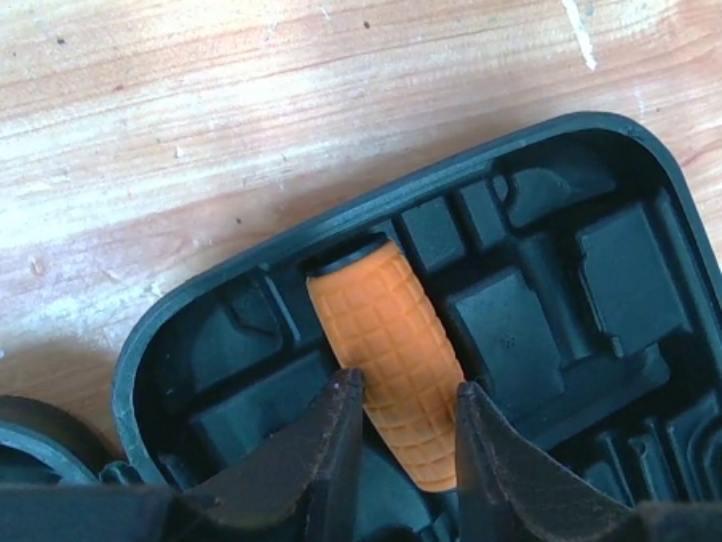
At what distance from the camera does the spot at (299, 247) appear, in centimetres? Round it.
Roughly 14 cm.
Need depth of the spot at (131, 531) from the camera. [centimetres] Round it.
Maybe 3 cm.
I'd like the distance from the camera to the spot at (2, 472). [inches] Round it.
I'd estimate 5 in.
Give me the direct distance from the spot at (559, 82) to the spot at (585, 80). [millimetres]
~8 mm
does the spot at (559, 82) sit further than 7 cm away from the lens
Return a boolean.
True
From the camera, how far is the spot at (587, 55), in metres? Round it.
Looks like 0.17 m.
